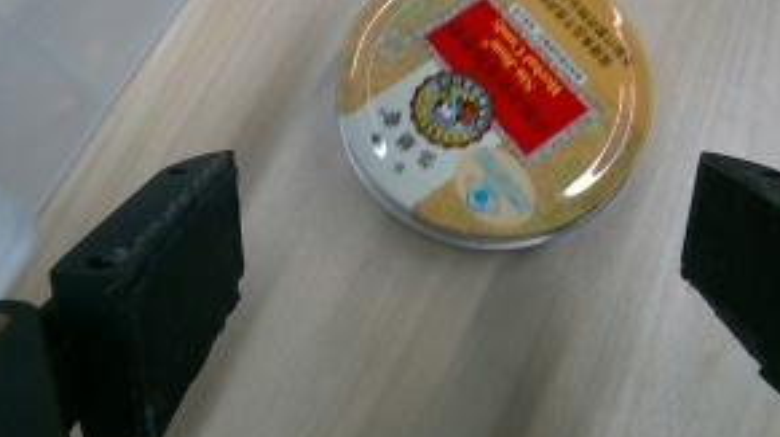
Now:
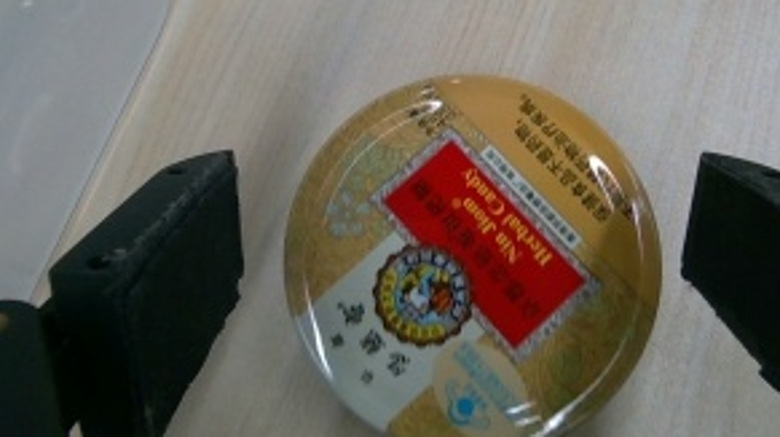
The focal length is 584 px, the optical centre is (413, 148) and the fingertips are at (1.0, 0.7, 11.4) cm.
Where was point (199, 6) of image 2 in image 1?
out of view
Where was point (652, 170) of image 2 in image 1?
[653, 51]
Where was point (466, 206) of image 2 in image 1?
[493, 47]
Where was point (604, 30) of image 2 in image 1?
out of view
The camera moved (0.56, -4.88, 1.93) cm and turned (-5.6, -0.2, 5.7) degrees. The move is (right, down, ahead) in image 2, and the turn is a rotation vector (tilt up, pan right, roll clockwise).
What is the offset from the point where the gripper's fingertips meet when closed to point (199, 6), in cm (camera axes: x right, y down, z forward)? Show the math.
In image 1: out of view, so can't triangulate
Depth by eye ≈ 14.9 cm
Right of the camera = (x − centre x) × depth / focal length = (199 − 413) × 14.9 / 584 = -5.5 cm
Down from the camera = (y − centre y) × depth / focal length = (6 − 148) × 14.9 / 584 = -3.6 cm
From the fingertips = (right, down, depth) − fingertips = (-5.5, -3.6, 14.9) − (1.0, 0.7, 11.4) = (-6.5, -4.3, 3.5) cm
Is that point where the fingertips would close? no
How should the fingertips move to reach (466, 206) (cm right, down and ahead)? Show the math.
In image 1: (493, 47)
Lens distortion: small
With the camera's turn undone = (493, 47) rotated by (5.6, 0.2, -5.7) degrees = (483, -21)
Disparity in y = -21 − 206 = -227 px
Pixels from centre = -21 − 148 = -169 px
Depth = (focal length × move down − pixels from centre × move ahead) / disparity = (584 × (-4.88) − (-169) × 1.93) / (-227) = (-2849.92 − (-326.17)) / (-227) = -2523.75 / (-227) = 11.1 cm
Right of the camera = (x − centre x) × depth / focal length = (466 − 413) × 11.1 / 584 = 1.0 cm
Down from the camera = (y − centre y) × depth / focal length = (206 − 148) × 11.1 / 584 = 1.1 cm
From the fingertips = (right, down, depth) − fingertips = (1.0, 1.1, 11.1) − (1.0, 0.7, 11.4) = (0.0, 0.4, -0.3) cm
Is that point where the fingertips would close? yes
